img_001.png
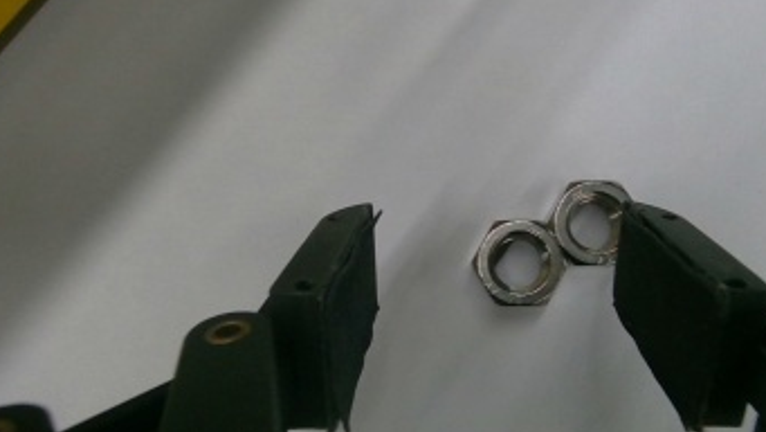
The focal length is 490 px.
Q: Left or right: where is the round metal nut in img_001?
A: right
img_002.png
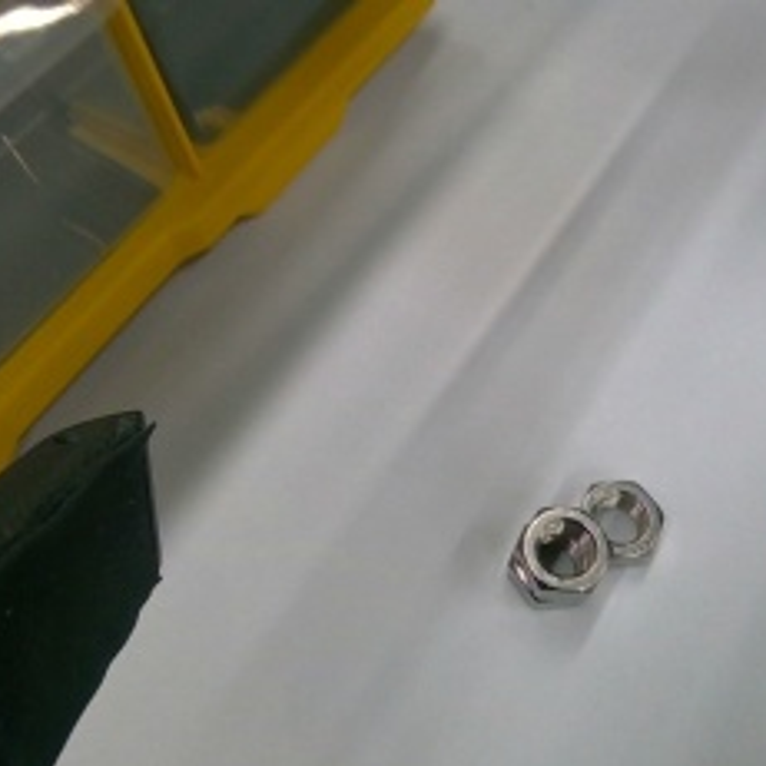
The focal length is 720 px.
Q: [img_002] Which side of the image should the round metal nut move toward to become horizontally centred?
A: left
